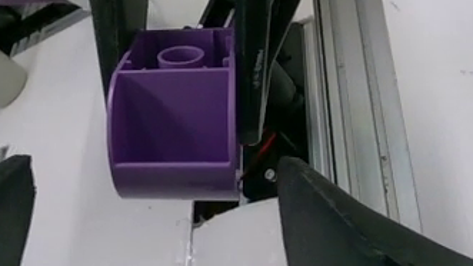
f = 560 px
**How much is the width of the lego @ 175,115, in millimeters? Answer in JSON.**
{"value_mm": 33}

